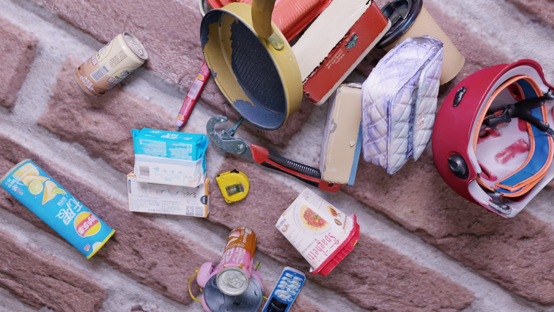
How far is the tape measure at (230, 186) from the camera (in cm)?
74.4
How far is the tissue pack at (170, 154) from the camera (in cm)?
71.3
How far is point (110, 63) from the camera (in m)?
0.640
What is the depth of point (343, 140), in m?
0.644
